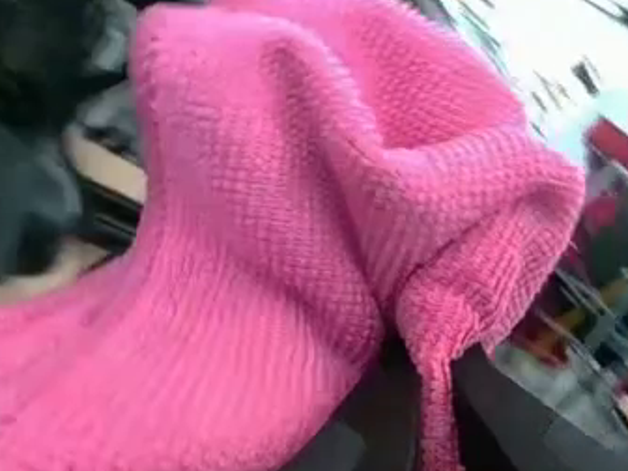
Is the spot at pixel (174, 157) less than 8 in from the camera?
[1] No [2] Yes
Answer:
2
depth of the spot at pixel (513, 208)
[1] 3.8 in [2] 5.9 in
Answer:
1
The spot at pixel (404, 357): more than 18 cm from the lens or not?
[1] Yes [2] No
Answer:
2
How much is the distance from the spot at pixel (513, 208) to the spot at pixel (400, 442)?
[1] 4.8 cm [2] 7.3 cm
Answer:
1
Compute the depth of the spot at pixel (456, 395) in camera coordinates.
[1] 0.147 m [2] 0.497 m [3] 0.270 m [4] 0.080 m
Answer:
4
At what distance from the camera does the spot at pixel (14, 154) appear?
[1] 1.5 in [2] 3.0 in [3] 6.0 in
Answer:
3
